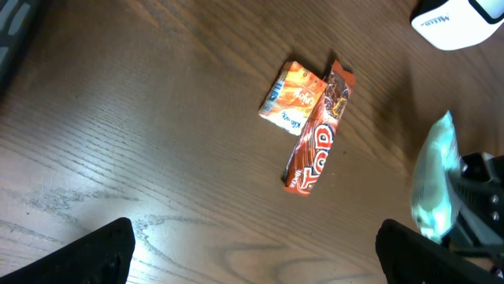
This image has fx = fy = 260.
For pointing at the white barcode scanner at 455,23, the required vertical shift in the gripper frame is up.
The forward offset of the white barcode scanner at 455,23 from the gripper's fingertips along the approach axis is 28.3 cm.
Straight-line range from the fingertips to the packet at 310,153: 24.5 cm.
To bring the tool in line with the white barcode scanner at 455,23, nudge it right.
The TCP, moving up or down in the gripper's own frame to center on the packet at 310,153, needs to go 8.4 cm down.
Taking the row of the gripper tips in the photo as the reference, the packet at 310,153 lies above it.
